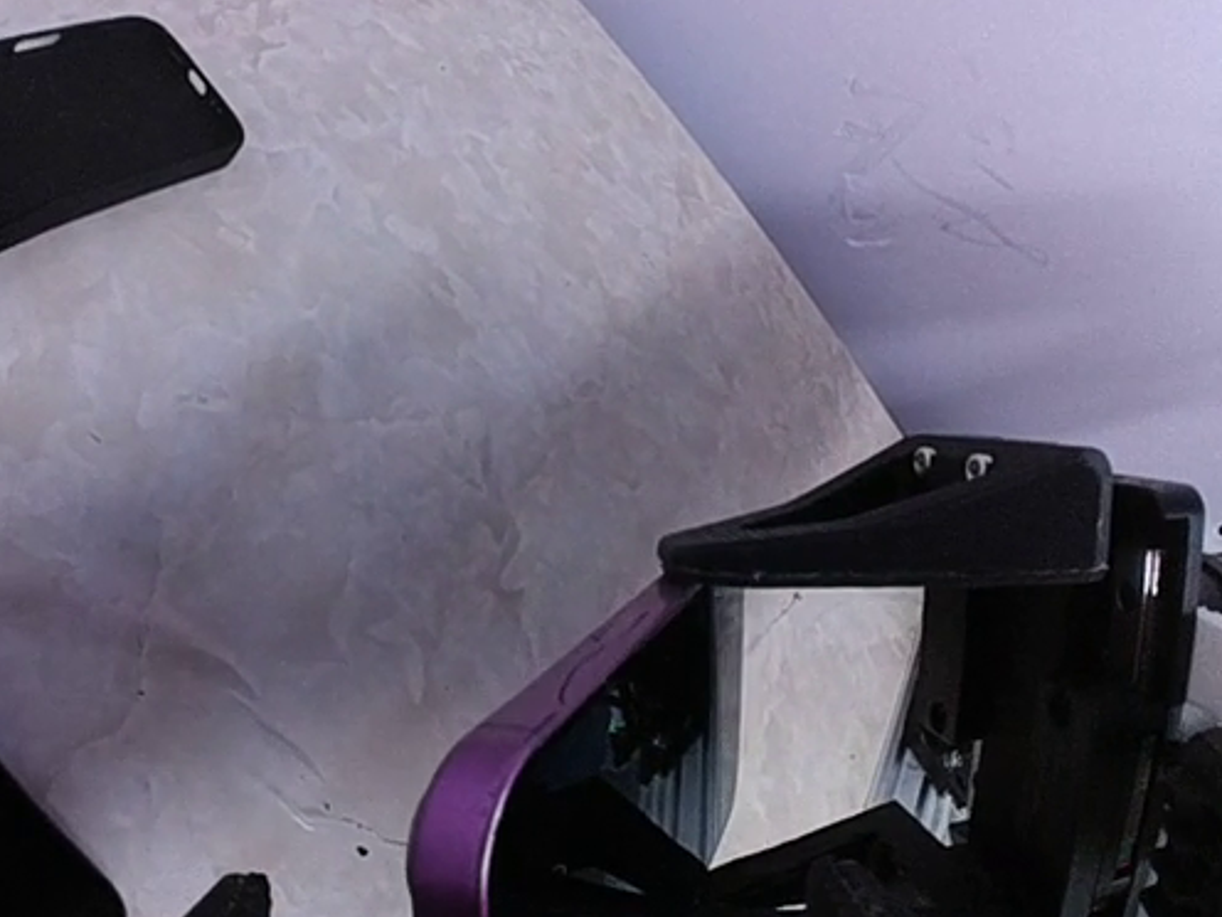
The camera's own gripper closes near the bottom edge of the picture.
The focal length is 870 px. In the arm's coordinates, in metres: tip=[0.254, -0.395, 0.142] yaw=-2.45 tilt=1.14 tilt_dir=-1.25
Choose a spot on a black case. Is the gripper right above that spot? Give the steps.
Black case: at (43, 126)
Going straight down, the gripper lands at: (541, 915)
Offset right in the image ≈ -0.103 m
Offset up in the image ≈ 0.215 m
Image right, in the arm's axes = (cos(yaw), sin(yaw)) = (cos(-2.45), sin(-2.45)) = (-0.770, -0.638)
Image up, in the arm's axes = (-sin(yaw), cos(yaw)) = (0.638, -0.770)
Move = offset right · image right + offset up · image up = -0.103 · (-0.770, -0.638) + 0.215 · (0.638, -0.770) = (0.216, -0.100) m
Target = tip + move = (0.254, -0.395) + (0.216, -0.100) = (0.470, -0.495) m
Distance to move = √(0.216² + (-0.100)²) = 0.238 m
Lined up (within 0.02 m)? 0.238 ≥ 0.02, so no
